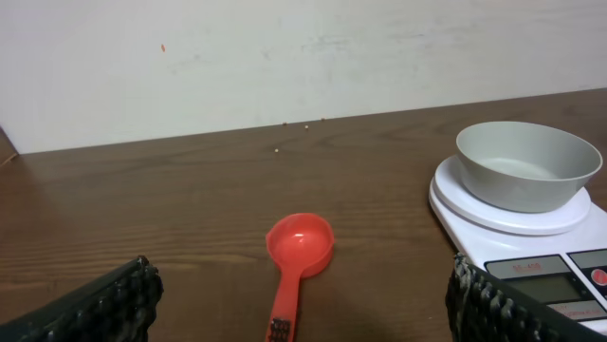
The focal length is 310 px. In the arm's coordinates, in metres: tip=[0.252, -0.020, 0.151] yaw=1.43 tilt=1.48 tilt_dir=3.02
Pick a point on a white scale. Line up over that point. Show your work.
White scale: at (541, 250)
Where the gripper would land: below the image
Offset right in the image ~ 0.192 m
Offset up in the image ~ 0.128 m
Image right, in the arm's axes = (cos(yaw), sin(yaw)) = (cos(1.43), sin(1.43)) = (0.140, 0.990)
Image up, in the arm's axes = (-sin(yaw), cos(yaw)) = (-0.990, 0.140)
Move = offset right * image right + offset up * image up = 0.192 * (0.140, 0.990) + 0.128 * (-0.990, 0.140) = (-0.100, 0.208) m
Target = tip + move = (0.252, -0.020) + (-0.100, 0.208) = (0.152, 0.188) m
Distance to move = sqrt((-0.100)**2 + 0.208**2) = 0.231 m
Already lined up (within 0.02 m)? 0.231 >= 0.02, so no
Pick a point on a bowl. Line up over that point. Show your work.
Bowl: at (529, 164)
Where the gripper would land: below the image
Offset right in the image ~ 0.237 m
Offset up in the image ~ 0.231 m
Image right, in the arm's axes = (cos(yaw), sin(yaw)) = (cos(1.43), sin(1.43)) = (0.140, 0.990)
Image up, in the arm's axes = (-sin(yaw), cos(yaw)) = (-0.990, 0.140)
Move = offset right * image right + offset up * image up = 0.237 * (0.140, 0.990) + 0.231 * (-0.990, 0.140) = (-0.196, 0.267) m
Target = tip + move = (0.252, -0.020) + (-0.196, 0.267) = (0.056, 0.247) m
Distance to move = sqrt((-0.196)**2 + 0.267**2) = 0.331 m
Already lined up (within 0.02 m)? 0.331 >= 0.02, so no
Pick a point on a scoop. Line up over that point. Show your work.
Scoop: at (300, 238)
Where the gripper would land: below the image
Offset right in the image ~ -0.021 m
Offset up in the image ~ 0.177 m
Image right, in the arm's axes = (cos(yaw), sin(yaw)) = (cos(1.43), sin(1.43)) = (0.140, 0.990)
Image up, in the arm's axes = (-sin(yaw), cos(yaw)) = (-0.990, 0.140)
Move = offset right * image right + offset up * image up = -0.021 * (0.140, 0.990) + 0.177 * (-0.990, 0.140) = (-0.178, 0.004) m
Target = tip + move = (0.252, -0.020) + (-0.178, 0.004) = (0.074, -0.016) m
Distance to move = sqrt((-0.178)**2 + 0.004**2) = 0.178 m
Already lined up (within 0.02 m)? 0.178 >= 0.02, so no
